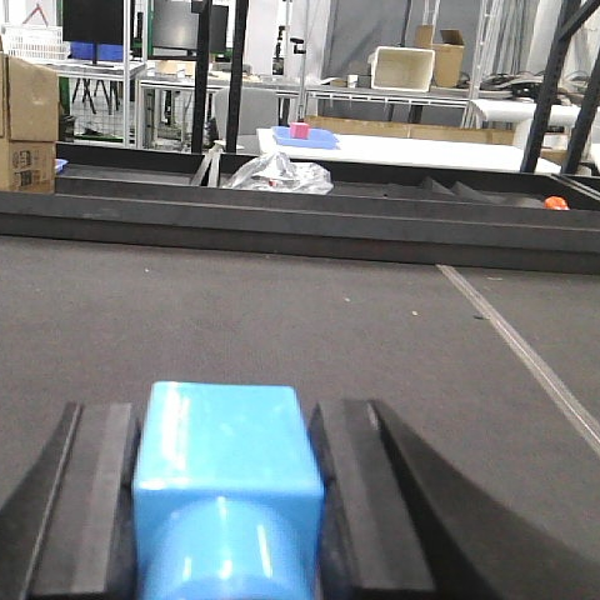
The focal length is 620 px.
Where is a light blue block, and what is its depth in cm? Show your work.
Position in the image: (223, 450)
Endpoints: (133, 490), (323, 490)
Apparent size = 323 - 133 = 190 px
Actual size: about 2.7 cm
Depth = focal length * actual size / apparent size = 620 * 2.7 / 190 = 8.8 cm
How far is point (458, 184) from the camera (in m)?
1.94
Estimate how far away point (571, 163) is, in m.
2.11
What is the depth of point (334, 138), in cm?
236.9
